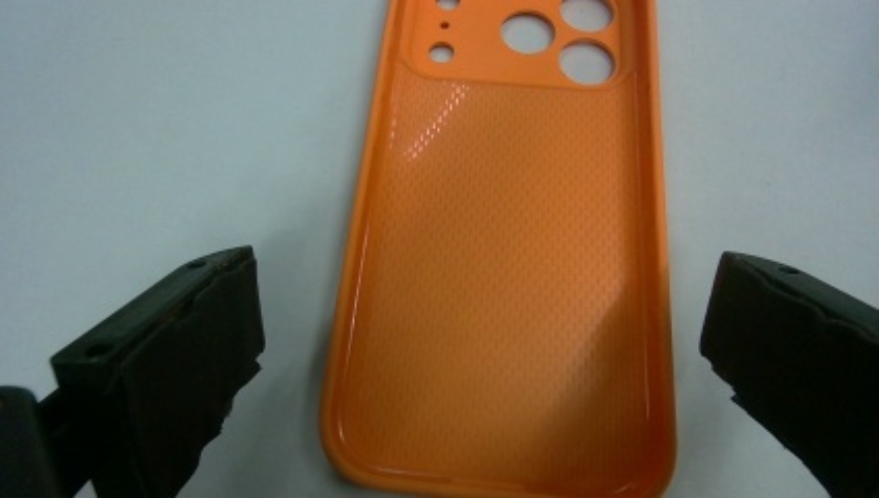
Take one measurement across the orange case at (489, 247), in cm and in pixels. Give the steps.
Physical size ≈ 7.9 cm
Edge pixels: (347, 247), (664, 247)
Apparent size = 664 - 347 = 317 px
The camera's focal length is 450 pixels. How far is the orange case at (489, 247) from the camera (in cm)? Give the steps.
Distance from the camera = focal length * physical size / apparent size = 450 * 7.9 / 317 = 11.2 cm
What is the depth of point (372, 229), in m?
0.118
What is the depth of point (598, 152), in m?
0.124
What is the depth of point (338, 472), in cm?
10.1
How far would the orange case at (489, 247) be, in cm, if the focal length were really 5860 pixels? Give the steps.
Distance from the camera = focal length * physical size / apparent size = 5860 * 7.9 / 317 = 146.0 cm
